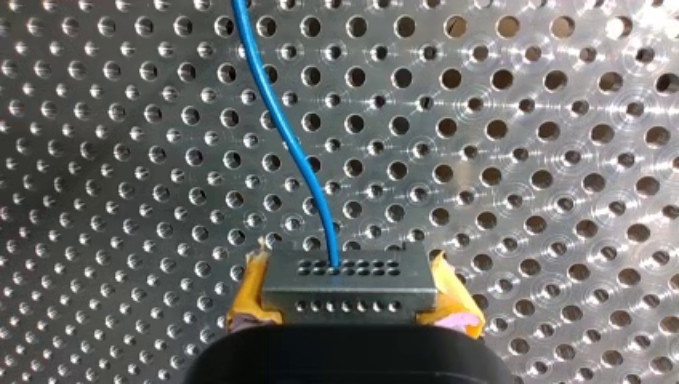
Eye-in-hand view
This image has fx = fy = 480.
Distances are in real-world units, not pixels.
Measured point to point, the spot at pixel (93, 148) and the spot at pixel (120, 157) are 1.6cm apart.
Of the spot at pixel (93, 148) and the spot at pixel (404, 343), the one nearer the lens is the spot at pixel (404, 343).
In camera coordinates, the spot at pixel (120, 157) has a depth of 24.8cm.
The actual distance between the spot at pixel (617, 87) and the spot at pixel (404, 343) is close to 16.0cm.
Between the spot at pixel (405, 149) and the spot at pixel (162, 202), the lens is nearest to the spot at pixel (405, 149).
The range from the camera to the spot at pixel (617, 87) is 18.7cm.
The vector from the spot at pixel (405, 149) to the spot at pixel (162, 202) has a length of 12.8cm.
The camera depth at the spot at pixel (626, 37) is 18.1cm.
